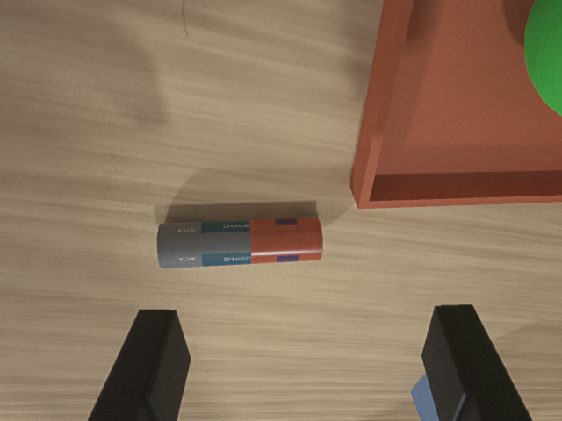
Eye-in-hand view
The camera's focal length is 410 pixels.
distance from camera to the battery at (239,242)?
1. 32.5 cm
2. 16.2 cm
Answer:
2. 16.2 cm
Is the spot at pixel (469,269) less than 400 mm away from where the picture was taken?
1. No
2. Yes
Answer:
2. Yes
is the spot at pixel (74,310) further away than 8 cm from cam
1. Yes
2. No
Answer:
1. Yes
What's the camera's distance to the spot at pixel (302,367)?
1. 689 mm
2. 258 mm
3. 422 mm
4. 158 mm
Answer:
2. 258 mm
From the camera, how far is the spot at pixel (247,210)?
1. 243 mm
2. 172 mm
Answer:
2. 172 mm
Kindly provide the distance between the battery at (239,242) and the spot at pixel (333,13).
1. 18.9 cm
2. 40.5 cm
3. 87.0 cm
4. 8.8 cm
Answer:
4. 8.8 cm
